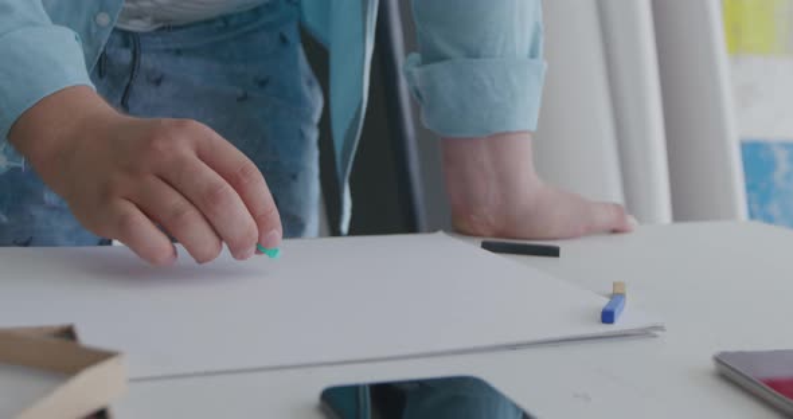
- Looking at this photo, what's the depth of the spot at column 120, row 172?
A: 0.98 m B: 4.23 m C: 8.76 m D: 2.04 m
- A: 0.98 m
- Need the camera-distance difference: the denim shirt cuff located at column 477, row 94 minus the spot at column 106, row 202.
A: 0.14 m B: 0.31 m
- B: 0.31 m
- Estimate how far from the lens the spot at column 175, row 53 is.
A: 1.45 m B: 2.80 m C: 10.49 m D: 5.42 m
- A: 1.45 m
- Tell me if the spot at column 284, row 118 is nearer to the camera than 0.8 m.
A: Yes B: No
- B: No
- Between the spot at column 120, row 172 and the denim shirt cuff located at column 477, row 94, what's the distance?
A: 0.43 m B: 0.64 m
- A: 0.43 m
